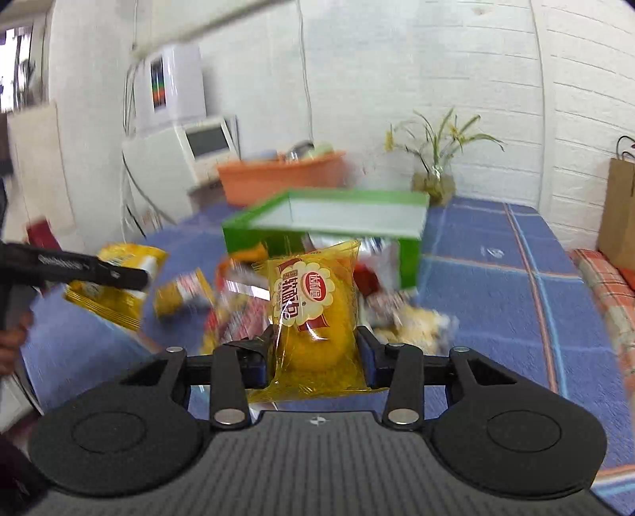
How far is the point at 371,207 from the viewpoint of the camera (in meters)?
0.516

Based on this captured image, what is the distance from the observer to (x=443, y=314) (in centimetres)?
29.1

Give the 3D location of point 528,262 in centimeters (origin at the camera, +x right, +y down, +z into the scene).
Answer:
(31.0, 0.6, 36.3)

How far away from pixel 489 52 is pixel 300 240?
657mm

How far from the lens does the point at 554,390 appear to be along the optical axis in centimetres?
17.2

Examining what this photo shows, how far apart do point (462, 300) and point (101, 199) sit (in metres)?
1.239

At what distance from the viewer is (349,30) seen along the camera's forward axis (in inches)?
24.53

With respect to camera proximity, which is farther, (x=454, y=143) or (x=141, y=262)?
(x=454, y=143)

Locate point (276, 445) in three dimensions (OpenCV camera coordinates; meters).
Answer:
(-0.008, 0.035, 0.048)

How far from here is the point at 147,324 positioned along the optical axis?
0.313 meters

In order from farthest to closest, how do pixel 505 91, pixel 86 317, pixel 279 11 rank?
pixel 279 11, pixel 505 91, pixel 86 317

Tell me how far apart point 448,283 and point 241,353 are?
0.312 metres

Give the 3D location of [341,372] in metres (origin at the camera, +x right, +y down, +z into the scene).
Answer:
(0.009, 0.048, 0.118)

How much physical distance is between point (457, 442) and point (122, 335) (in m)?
0.369

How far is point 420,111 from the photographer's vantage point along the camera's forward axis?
65.4 centimetres

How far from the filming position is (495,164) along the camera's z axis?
61.8 cm

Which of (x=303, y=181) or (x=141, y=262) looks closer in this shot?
(x=141, y=262)

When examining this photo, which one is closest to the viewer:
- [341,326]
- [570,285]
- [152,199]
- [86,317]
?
[341,326]

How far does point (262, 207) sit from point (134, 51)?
1.146 meters

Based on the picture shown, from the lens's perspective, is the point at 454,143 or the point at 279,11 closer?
the point at 454,143

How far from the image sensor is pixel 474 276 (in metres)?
0.351

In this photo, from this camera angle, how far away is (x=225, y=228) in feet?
1.328

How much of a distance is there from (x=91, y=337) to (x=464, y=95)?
0.869 meters
